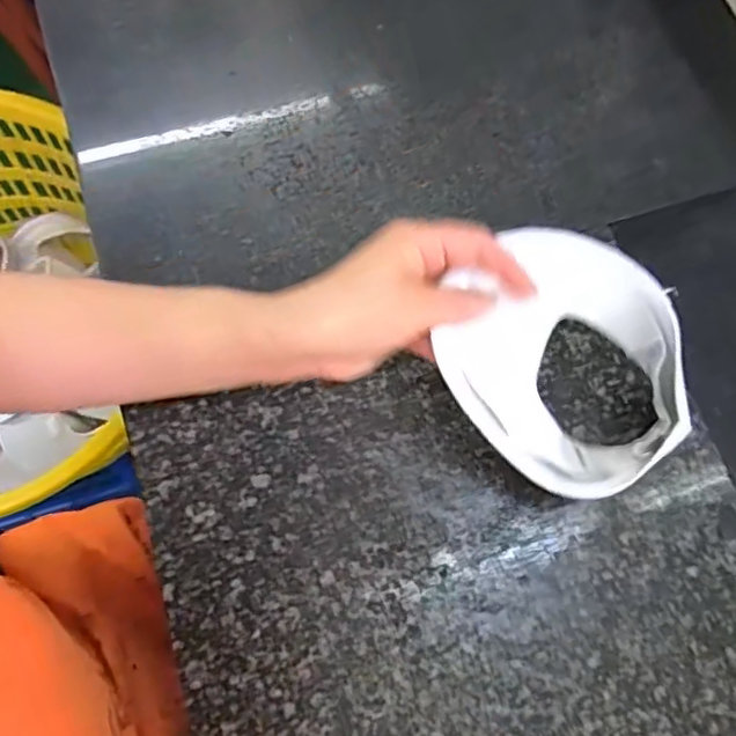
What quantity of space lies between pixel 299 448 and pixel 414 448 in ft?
0.23

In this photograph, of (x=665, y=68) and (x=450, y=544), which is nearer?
(x=450, y=544)

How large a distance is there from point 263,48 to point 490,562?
403 millimetres

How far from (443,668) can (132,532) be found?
0.883ft

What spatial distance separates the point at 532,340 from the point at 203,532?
0.22 meters

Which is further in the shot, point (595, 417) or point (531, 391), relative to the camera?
point (595, 417)

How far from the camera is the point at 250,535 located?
392 mm

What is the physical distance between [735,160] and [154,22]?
0.44m

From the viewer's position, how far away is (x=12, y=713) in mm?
233

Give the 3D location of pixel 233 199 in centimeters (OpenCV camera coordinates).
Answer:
(-9.4, -11.8, 46.5)

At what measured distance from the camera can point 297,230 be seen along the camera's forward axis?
0.46 m

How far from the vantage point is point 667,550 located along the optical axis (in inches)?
15.65

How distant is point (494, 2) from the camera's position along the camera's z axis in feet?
1.72

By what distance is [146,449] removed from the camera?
1.326 feet

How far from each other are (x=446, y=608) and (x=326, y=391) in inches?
5.79

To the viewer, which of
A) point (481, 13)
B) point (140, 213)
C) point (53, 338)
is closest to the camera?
point (53, 338)

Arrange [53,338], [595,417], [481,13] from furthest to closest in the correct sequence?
[481,13] > [595,417] > [53,338]

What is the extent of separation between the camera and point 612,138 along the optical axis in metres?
0.48

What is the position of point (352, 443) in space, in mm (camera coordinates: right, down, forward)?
(-10, 47, 411)

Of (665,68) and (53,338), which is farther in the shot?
(665,68)

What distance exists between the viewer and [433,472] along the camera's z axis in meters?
0.41

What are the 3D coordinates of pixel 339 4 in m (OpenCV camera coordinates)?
(-0.022, -0.281, 0.513)

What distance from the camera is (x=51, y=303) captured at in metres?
0.34
